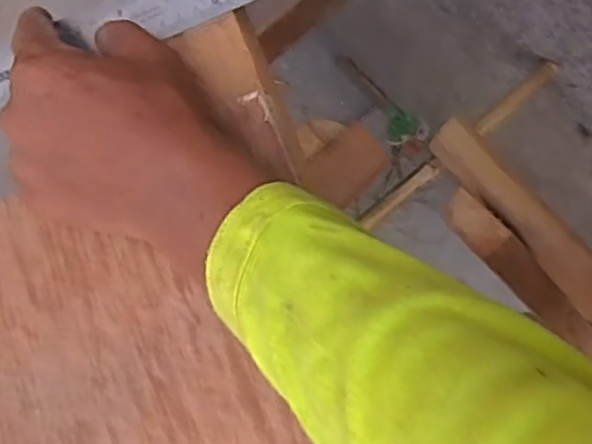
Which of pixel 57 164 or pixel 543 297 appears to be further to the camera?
pixel 543 297

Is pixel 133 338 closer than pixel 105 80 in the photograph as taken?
No

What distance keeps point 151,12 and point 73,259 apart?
134mm

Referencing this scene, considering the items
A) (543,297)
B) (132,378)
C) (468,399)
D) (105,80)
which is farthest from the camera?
(543,297)

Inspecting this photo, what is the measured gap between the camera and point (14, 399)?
13.62 inches

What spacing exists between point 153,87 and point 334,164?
1.133 ft

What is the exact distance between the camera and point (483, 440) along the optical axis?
0.188 meters

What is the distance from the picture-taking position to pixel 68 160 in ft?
1.000

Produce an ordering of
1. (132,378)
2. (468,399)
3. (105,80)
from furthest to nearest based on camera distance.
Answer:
(132,378) → (105,80) → (468,399)

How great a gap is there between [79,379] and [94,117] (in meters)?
0.127

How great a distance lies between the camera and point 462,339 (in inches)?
8.34

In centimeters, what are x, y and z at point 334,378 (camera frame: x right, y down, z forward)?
(1.4, 4.9, 22.2)

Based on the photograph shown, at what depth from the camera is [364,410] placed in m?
0.211

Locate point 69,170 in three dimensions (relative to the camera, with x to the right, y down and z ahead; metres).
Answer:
(-0.098, -0.024, 0.306)

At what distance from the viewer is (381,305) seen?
0.226m

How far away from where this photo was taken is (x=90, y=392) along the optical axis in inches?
13.29

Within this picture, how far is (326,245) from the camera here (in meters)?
0.249

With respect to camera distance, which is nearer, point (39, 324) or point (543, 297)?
point (39, 324)

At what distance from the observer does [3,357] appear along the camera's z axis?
349mm

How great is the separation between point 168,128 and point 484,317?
0.499ft

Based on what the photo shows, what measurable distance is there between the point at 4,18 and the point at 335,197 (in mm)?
349

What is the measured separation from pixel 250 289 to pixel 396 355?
0.066 meters

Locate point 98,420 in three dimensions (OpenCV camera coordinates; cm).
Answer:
(-8.9, 9.0, 33.5)
